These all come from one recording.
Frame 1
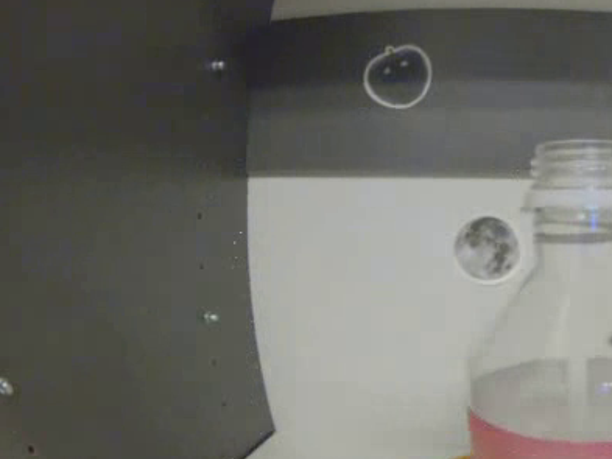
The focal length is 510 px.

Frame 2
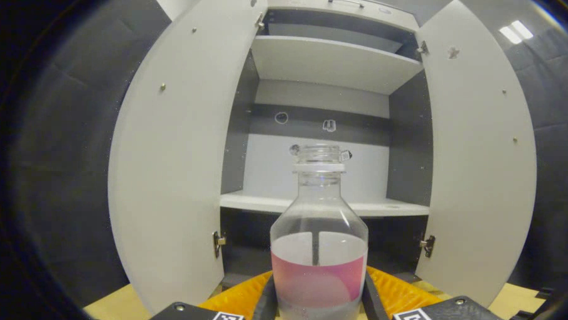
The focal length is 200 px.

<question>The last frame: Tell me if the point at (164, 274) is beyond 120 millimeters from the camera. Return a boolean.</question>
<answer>true</answer>
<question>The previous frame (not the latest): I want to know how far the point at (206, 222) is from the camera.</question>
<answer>about 304 millimeters</answer>
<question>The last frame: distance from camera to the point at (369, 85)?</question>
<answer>about 649 millimeters</answer>
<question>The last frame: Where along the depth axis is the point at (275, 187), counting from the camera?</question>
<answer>about 683 millimeters</answer>
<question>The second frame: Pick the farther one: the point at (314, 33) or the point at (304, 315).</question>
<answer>the point at (314, 33)</answer>
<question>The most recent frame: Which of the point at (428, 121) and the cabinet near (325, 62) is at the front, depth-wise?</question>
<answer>the point at (428, 121)</answer>
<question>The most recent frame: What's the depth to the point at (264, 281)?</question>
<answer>about 118 millimeters</answer>
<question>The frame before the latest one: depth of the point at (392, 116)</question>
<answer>about 306 millimeters</answer>
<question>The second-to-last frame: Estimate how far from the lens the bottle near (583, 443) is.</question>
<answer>about 85 millimeters</answer>
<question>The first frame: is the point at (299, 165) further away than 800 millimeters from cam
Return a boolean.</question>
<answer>false</answer>
